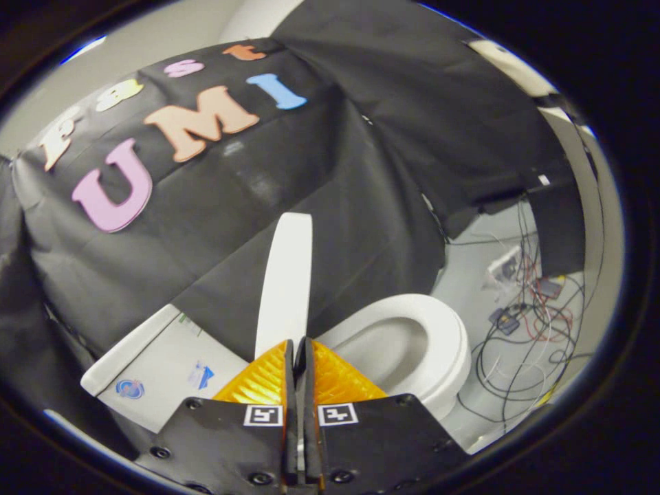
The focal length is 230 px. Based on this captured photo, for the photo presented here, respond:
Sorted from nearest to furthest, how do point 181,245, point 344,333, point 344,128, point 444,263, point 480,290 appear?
point 344,333 → point 181,245 → point 480,290 → point 344,128 → point 444,263

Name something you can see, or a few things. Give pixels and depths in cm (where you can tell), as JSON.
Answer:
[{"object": "pale floor", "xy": [467, 276], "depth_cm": 83.2}, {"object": "toilet seat", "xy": [441, 337]}, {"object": "toilet tank", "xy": [159, 371], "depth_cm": 25.8}, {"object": "bowl", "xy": [392, 350]}, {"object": "toilet lid", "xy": [286, 281]}]

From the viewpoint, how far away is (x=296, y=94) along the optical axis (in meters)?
0.745

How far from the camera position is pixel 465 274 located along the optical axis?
2.790 ft

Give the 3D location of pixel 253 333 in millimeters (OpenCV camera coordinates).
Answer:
(-250, 332, 671)

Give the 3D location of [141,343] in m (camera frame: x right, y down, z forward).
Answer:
(-0.350, 0.208, 0.275)

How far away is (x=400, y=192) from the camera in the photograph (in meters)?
0.915

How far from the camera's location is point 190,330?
430 millimetres

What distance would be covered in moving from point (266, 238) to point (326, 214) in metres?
0.239

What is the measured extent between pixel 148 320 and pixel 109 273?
34.4 cm

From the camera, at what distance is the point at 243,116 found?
0.646m

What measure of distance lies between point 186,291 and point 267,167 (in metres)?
0.547

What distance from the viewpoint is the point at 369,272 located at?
2.795 feet

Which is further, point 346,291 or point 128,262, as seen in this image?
point 346,291

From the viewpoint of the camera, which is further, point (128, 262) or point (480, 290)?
point (480, 290)

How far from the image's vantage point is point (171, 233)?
22.66 inches

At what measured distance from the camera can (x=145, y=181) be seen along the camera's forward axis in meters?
0.517

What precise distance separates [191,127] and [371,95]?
31.51 inches
